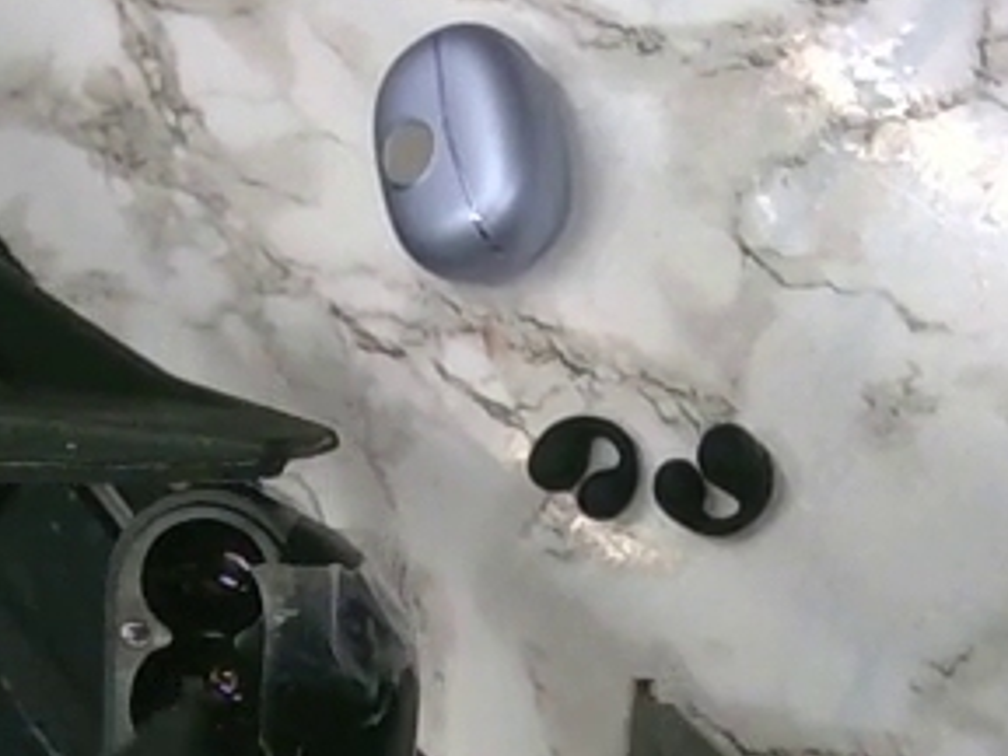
**the lavender case how wide
Answer in centimeters.**
Maybe 4.7 cm.

**Compute the depth of the lavender case in camera coordinates. Answer in centimeters.**
About 32.5 cm from the camera.

**What's the depth to the black earbuds in centimeters?**
32.5 cm from the camera.

